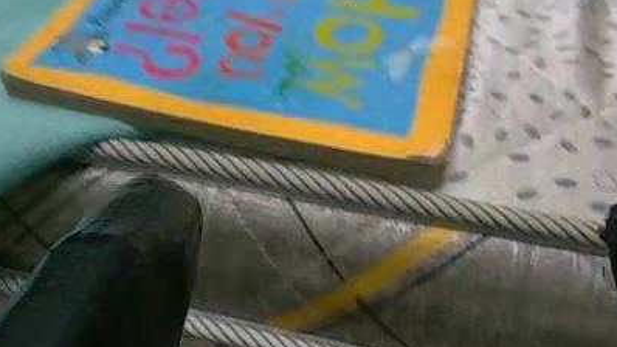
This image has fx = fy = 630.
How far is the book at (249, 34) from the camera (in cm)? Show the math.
Actual span: about 18.9 cm
Endpoints: (69, 0), (461, 74)
Span in pixels = sqrt((461 - 69)^2 + (74 - 0)^2) = 399 px
Distance = focal length * actual span / span in pixels = 630 * 18.9 / 399 = 29.8 cm
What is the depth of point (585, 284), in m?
0.23
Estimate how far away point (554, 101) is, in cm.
29.1
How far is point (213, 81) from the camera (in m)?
0.27
